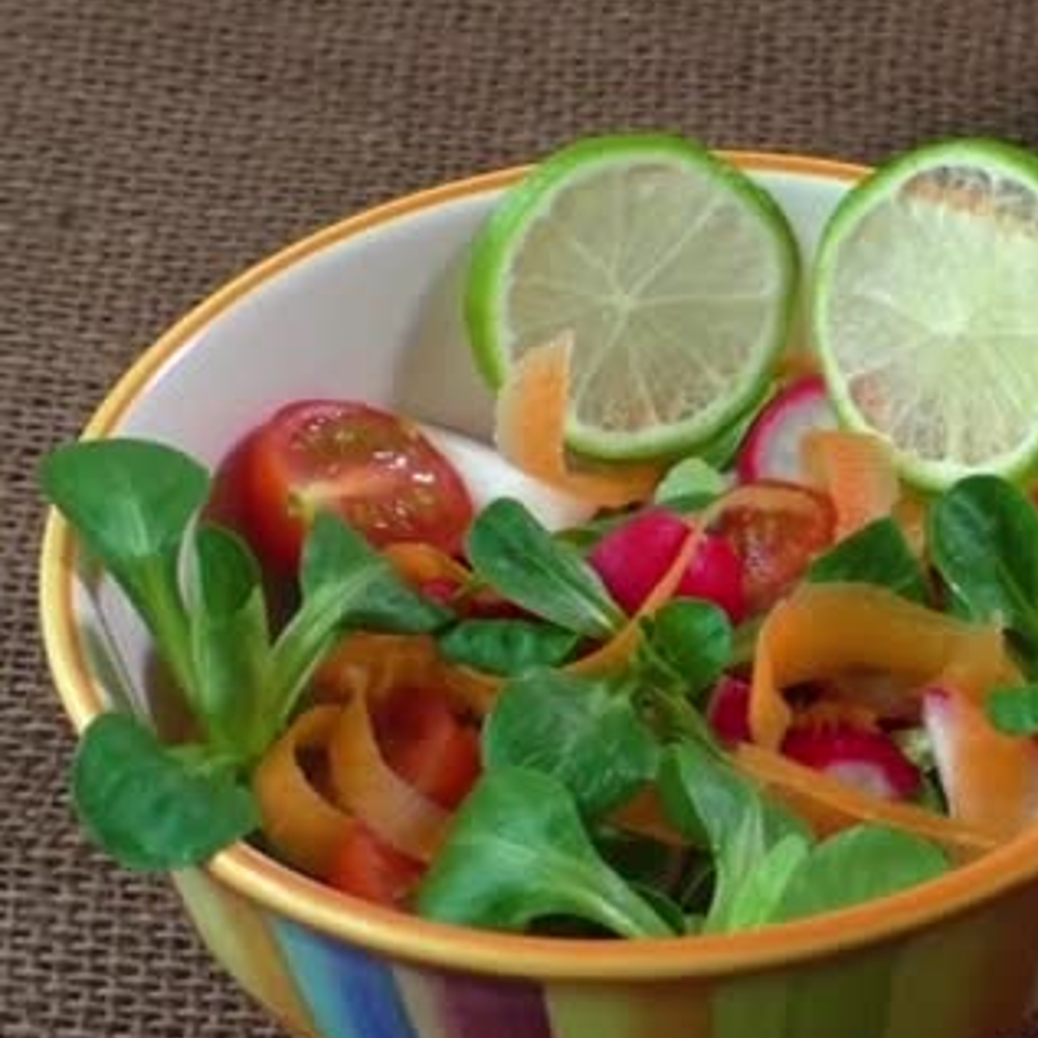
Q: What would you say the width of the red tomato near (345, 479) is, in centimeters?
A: 3.0 centimeters
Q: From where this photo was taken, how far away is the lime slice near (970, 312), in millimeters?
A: 536 millimeters
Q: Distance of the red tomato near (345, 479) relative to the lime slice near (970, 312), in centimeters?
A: 8.5 centimeters
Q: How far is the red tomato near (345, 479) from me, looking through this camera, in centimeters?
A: 51.6 centimeters
